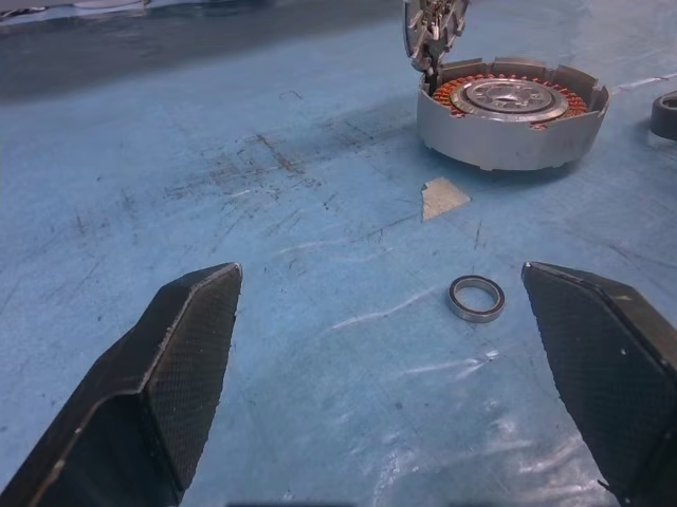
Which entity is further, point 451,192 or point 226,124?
point 226,124

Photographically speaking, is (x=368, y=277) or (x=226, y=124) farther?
(x=226, y=124)

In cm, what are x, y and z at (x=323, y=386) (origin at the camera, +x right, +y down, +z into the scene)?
(-0.5, 4.0, 12.8)

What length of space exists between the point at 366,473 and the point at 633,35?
43.4 centimetres

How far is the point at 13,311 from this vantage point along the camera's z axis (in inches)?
6.18

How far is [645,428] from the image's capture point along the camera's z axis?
0.207ft

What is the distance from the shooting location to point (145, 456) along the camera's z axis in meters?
0.065

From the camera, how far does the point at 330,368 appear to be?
0.434 ft

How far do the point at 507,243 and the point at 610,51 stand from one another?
273mm

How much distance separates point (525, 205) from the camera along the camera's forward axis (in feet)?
0.637

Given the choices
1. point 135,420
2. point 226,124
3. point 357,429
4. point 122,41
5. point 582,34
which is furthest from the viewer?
point 122,41

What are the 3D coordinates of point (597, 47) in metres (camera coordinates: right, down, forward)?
(0.215, -0.174, 0.347)

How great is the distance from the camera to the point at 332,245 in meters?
0.178

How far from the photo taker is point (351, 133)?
0.255 meters

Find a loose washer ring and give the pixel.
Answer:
[476, 299]

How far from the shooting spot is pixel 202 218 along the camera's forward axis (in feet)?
0.645

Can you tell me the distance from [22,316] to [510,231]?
19.7 cm

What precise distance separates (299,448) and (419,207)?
122 millimetres
